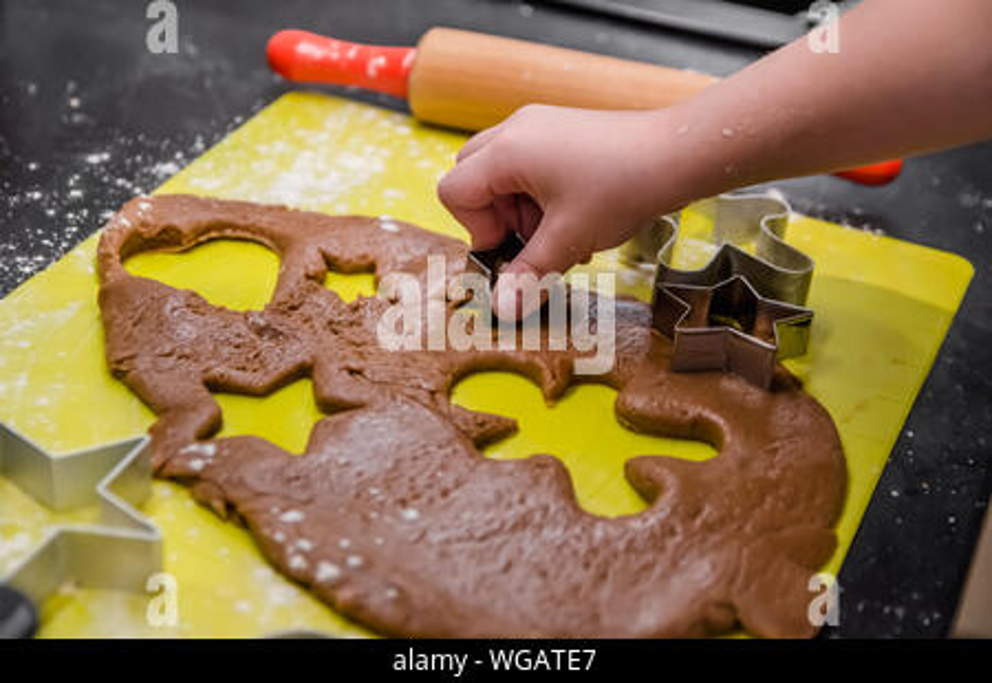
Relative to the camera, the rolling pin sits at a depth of 91.0 centimeters.
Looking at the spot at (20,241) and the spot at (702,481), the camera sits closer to the spot at (702,481).
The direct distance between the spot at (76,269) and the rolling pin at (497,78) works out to 26.2 centimeters.
